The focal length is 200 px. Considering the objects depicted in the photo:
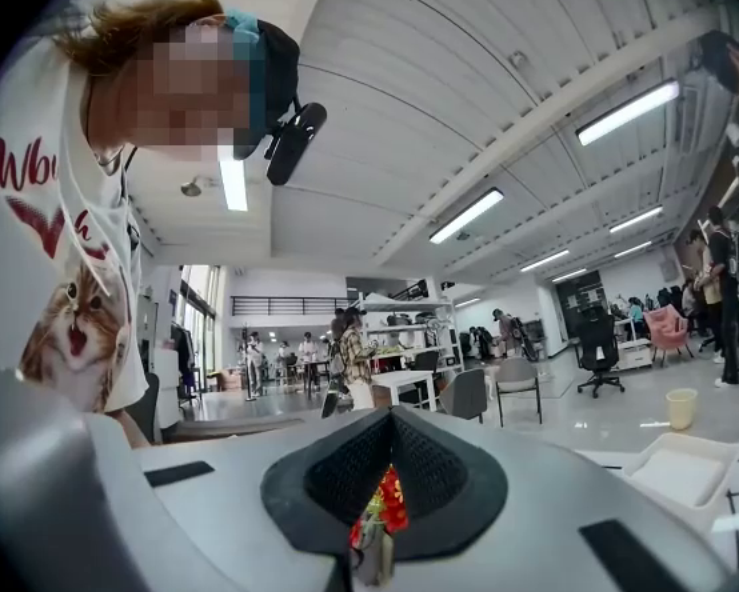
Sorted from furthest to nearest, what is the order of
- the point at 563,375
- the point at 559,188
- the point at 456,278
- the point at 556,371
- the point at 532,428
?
1. the point at 456,278
2. the point at 556,371
3. the point at 563,375
4. the point at 559,188
5. the point at 532,428

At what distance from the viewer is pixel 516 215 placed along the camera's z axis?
9.266 ft

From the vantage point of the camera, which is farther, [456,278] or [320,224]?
[456,278]

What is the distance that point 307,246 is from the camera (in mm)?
3437

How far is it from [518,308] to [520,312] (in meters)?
0.123

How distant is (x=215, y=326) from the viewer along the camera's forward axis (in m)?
5.869

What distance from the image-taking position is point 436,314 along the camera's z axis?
3.993 metres

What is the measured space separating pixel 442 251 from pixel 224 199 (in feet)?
12.383

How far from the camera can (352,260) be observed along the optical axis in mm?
4043

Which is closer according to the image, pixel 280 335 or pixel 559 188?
pixel 559 188

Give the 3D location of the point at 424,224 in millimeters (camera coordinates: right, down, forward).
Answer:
(782, -1041, 2769)

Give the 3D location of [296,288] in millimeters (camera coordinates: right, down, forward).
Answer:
(-1956, -207, 5351)

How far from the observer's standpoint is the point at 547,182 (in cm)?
201.9

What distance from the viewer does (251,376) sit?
4.293 metres

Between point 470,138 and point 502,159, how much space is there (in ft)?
1.304

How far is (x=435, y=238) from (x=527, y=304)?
3.346 meters

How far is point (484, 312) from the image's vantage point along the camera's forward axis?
14.957 ft
